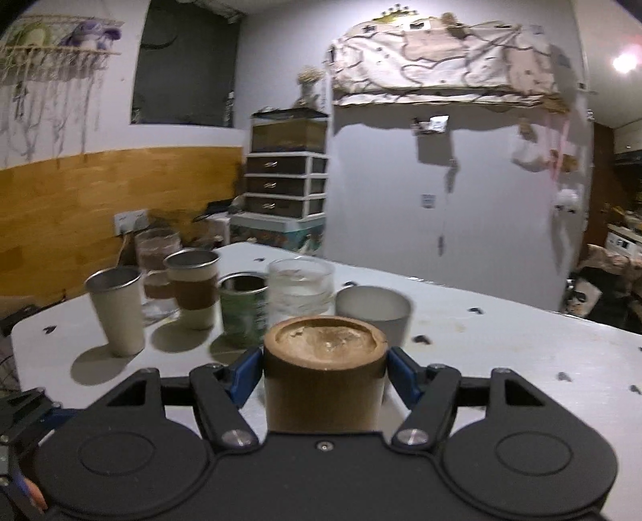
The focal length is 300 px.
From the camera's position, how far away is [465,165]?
1014 mm

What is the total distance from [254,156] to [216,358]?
1088 mm

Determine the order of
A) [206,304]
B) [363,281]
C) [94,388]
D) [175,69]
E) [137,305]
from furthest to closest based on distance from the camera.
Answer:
[175,69]
[363,281]
[206,304]
[137,305]
[94,388]

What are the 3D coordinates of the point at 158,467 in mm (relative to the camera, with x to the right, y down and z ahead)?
(-33, 36, 42)

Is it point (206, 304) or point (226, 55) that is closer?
point (206, 304)

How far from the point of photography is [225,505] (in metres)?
0.04

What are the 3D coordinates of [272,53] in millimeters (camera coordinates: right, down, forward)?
(-296, -1193, 1234)

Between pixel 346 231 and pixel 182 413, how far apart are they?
3.857 feet

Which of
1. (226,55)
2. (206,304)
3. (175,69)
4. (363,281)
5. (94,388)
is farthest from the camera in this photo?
(226,55)

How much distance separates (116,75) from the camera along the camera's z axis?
0.75 m

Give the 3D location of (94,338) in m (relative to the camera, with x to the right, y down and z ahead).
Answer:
(-0.356, 0.091, 0.345)

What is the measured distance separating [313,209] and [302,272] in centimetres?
100.2

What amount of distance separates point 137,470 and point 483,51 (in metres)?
1.34

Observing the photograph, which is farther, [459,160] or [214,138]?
[214,138]

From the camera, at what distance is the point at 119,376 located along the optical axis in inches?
11.20

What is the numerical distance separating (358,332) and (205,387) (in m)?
0.08

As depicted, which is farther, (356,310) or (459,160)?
(459,160)

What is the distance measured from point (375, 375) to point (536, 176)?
1161 mm

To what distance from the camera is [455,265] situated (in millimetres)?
1152

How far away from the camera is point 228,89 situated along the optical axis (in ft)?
4.50

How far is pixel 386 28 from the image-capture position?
93.7 centimetres

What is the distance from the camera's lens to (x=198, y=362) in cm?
33.7

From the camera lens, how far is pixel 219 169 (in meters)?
1.42
